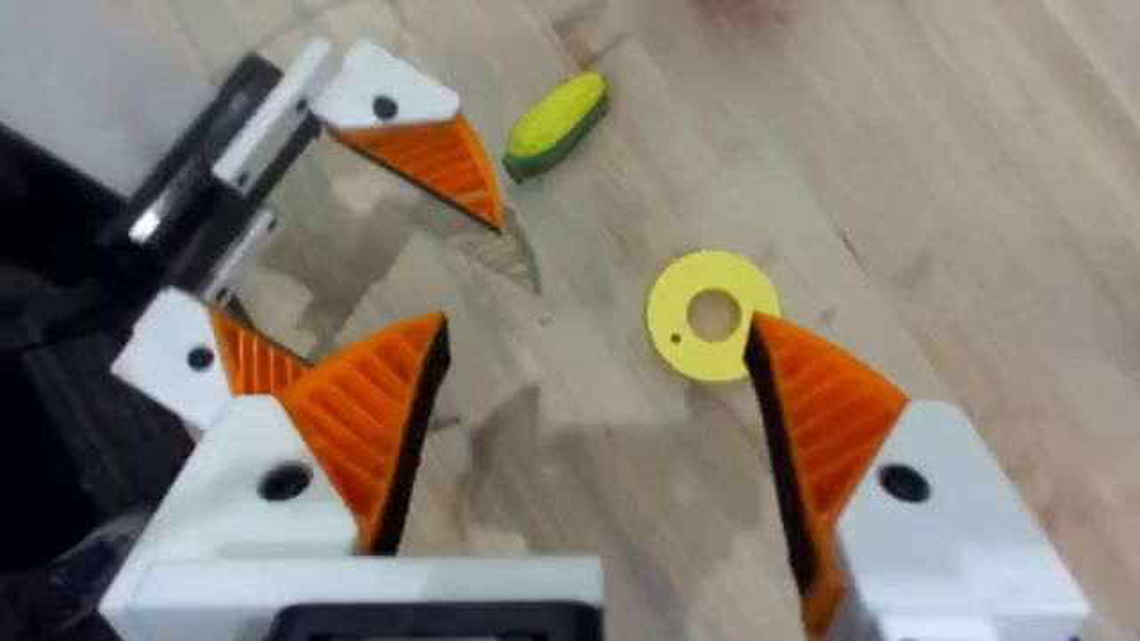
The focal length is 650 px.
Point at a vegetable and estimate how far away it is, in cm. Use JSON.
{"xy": [556, 118], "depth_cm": 43.5}
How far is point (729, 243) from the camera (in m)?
0.45
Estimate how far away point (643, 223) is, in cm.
45.5
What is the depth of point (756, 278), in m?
0.43
